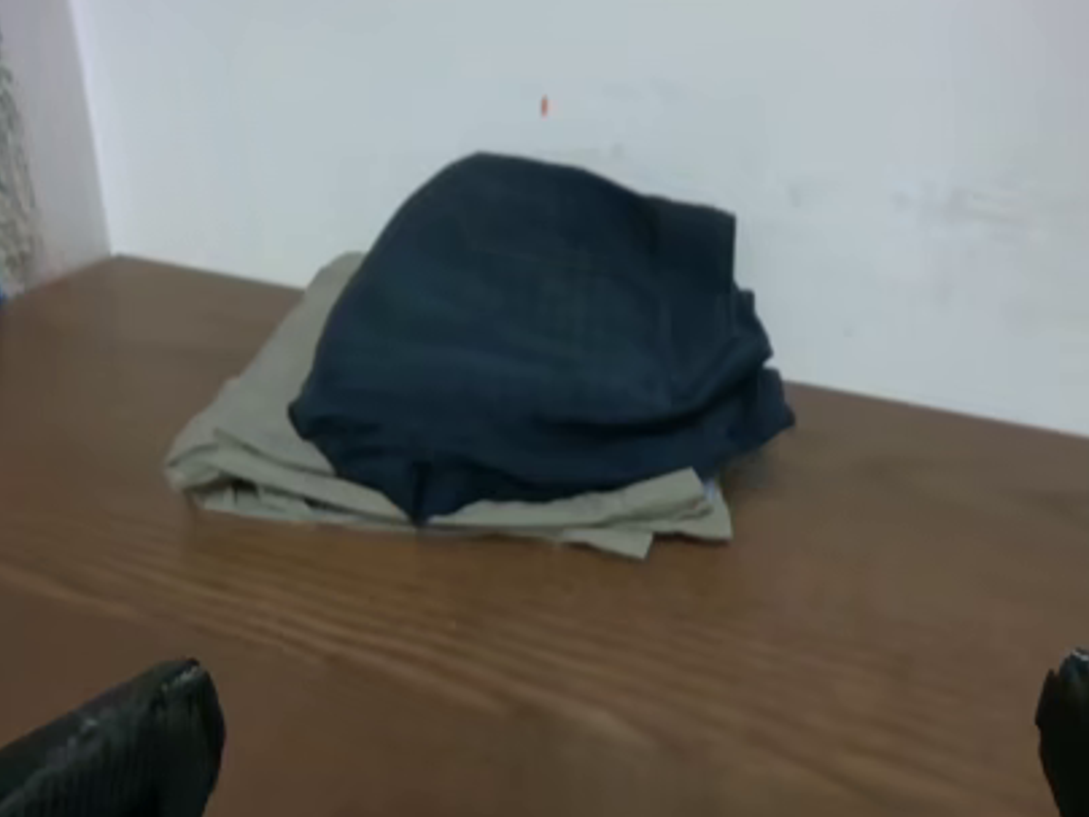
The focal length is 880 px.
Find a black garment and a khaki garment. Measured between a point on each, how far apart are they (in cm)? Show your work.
Black garment: at (540, 373), depth ≈ 43.8 cm
Khaki garment: at (241, 462), depth ≈ 41.8 cm
Difference across the image ≈ 14.8 cm
Depth difference = 43.8 - 41.8 = 2.0 cm
Distance = √(difference across the image² + depth difference²) = √(14.8² + 2.0²) = 14.9 cm
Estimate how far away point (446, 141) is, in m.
0.612
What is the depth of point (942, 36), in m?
0.520
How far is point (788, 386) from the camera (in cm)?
63.4
